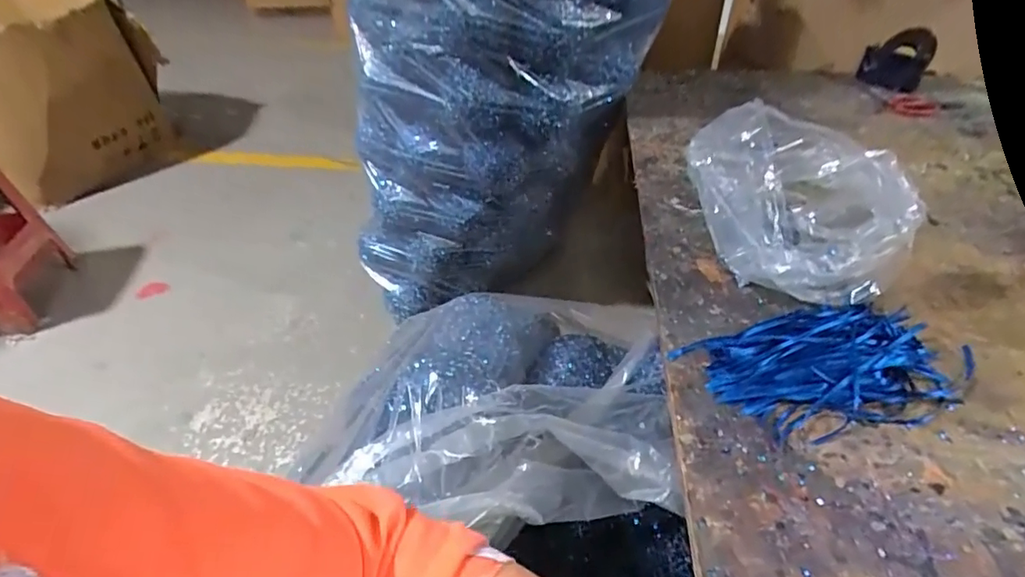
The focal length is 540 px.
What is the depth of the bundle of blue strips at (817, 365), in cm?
57.2
